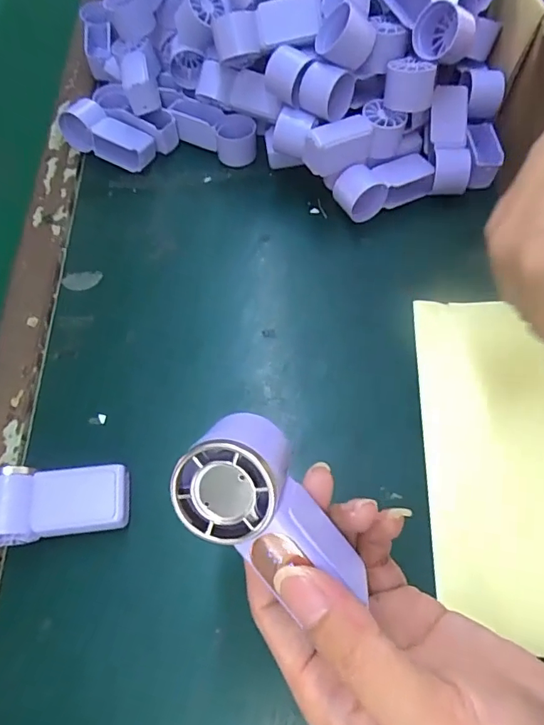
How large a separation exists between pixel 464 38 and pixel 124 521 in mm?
436

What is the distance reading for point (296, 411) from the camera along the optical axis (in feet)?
1.19

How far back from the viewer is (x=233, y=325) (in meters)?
0.41

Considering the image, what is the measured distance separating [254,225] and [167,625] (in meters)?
0.33

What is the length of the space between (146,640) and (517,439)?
0.29 metres

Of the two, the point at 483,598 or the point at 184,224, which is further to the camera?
the point at 184,224

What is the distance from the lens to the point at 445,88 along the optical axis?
0.44 m

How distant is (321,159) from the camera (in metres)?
0.41

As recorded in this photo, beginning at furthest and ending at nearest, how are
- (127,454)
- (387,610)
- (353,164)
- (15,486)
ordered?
1. (353,164)
2. (127,454)
3. (15,486)
4. (387,610)

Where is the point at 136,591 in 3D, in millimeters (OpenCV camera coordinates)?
(-86, 145, 312)

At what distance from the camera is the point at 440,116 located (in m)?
0.46

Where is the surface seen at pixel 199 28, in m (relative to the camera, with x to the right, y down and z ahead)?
(-0.066, -0.304, 0.450)

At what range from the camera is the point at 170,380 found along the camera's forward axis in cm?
37.8

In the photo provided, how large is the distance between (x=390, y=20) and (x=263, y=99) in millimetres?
120

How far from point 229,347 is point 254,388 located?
4.3cm

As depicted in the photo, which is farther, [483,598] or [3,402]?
[3,402]

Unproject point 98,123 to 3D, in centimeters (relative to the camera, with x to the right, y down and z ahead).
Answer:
(-16.6, -23.0, 47.5)

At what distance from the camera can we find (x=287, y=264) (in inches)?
16.78

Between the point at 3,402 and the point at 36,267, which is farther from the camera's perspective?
the point at 36,267

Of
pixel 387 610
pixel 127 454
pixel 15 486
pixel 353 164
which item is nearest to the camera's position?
pixel 387 610

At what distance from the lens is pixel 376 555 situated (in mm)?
233

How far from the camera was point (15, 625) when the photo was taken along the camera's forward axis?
30.4 centimetres

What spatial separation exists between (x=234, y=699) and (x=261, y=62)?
0.49 metres
